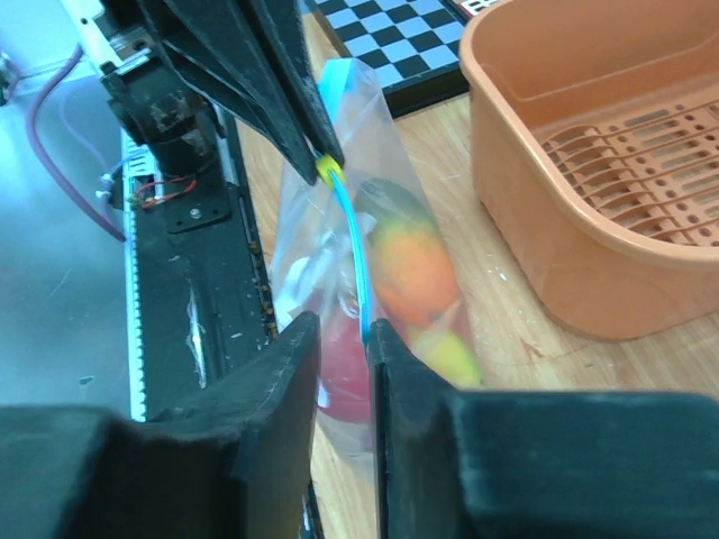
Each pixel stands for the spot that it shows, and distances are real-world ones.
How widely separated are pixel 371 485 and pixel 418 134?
1.242 feet

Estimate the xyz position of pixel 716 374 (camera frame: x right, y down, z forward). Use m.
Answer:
(0.282, 0.083, 0.376)

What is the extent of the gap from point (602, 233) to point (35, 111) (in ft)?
2.412

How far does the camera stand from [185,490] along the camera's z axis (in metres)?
0.050

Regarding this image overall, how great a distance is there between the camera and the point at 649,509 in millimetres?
29

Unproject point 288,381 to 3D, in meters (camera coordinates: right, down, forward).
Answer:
(-0.014, 0.022, 0.096)

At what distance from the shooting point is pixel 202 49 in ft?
0.606

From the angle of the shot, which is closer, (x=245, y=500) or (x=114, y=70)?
(x=245, y=500)

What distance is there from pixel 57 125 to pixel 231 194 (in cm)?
31.1

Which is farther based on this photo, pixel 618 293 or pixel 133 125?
pixel 133 125

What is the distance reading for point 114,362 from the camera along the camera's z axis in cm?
44.6

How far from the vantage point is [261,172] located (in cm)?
55.6

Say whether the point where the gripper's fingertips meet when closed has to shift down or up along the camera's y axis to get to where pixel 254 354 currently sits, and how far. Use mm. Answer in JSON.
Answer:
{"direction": "down", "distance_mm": 59}

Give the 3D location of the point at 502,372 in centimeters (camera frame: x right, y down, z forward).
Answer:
(11.9, 8.5, 39.9)

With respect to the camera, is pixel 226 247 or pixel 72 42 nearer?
pixel 226 247

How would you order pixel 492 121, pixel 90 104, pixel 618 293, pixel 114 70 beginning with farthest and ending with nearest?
pixel 90 104
pixel 114 70
pixel 492 121
pixel 618 293

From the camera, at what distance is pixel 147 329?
1.504ft

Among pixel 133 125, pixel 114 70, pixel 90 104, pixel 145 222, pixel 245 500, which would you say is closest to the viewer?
pixel 245 500

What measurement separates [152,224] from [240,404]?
0.496 meters

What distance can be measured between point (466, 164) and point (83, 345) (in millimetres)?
429

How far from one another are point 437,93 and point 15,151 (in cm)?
55.4

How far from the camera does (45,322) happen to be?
480 millimetres

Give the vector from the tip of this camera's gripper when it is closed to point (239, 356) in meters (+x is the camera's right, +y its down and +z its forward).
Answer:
(-0.103, 0.061, 0.286)

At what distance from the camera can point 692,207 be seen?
438 mm

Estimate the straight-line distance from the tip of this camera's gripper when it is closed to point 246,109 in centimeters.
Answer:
11.0

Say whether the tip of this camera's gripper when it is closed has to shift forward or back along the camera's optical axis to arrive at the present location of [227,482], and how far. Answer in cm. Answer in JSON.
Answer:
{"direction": "back", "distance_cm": 9.5}

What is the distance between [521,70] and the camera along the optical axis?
44.7 cm
